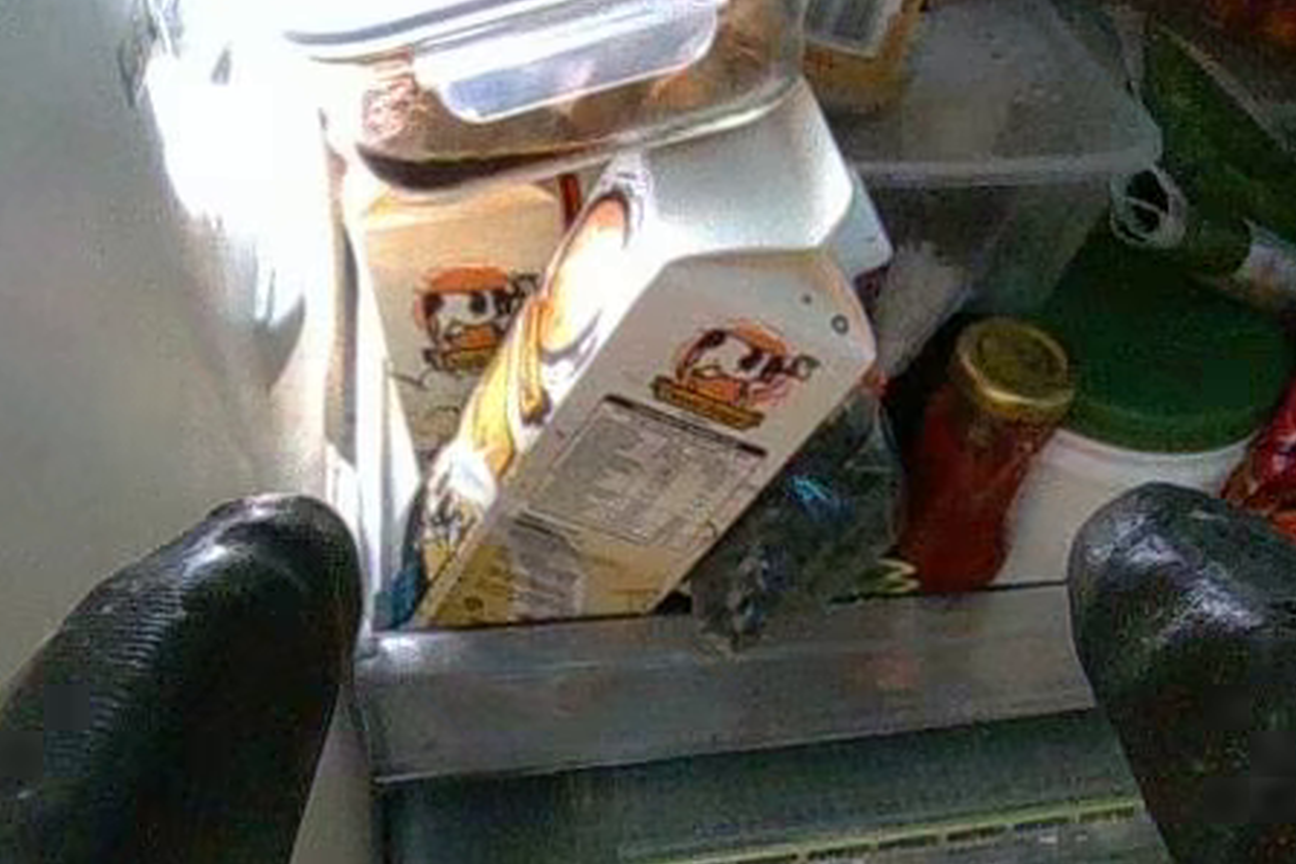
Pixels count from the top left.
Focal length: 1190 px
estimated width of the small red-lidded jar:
1.5 inches
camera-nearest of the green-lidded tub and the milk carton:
the milk carton
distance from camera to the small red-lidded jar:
14.3 inches
